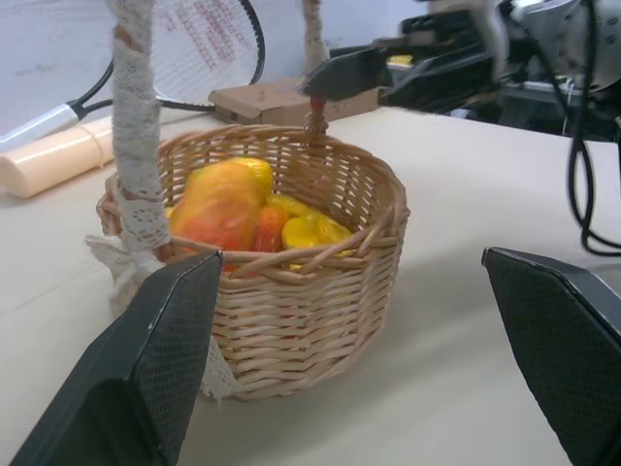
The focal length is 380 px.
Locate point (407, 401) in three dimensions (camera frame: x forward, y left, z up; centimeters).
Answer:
(21.8, -5.6, -9.6)

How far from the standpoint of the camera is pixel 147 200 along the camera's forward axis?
0.156 meters

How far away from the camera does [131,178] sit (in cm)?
15.0

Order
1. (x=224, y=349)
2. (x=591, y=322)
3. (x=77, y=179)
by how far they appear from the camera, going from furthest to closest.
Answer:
(x=77, y=179), (x=224, y=349), (x=591, y=322)

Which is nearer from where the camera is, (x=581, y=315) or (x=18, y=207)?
(x=581, y=315)

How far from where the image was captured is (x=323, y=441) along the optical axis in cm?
19.4

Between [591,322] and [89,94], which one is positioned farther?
[89,94]

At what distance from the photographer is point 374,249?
0.626 feet

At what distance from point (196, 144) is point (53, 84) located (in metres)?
0.486

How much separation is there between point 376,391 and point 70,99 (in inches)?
26.71

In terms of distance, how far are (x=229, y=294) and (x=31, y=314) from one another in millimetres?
185

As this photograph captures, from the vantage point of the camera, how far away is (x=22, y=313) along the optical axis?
267mm

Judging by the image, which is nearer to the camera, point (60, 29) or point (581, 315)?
point (581, 315)

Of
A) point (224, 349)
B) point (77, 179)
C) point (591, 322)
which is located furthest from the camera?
point (77, 179)

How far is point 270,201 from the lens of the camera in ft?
1.001

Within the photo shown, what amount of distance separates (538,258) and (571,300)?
0.018 m

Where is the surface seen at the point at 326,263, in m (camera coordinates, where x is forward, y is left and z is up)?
(0.174, -0.008, -0.013)

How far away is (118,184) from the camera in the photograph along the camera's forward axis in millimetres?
153

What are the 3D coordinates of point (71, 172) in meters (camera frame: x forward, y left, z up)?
(0.469, 0.293, 0.076)

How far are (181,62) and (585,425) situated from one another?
81.0 centimetres

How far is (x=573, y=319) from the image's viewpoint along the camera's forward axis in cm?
6.8

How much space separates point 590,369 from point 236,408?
0.597ft

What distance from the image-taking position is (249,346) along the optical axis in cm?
19.4
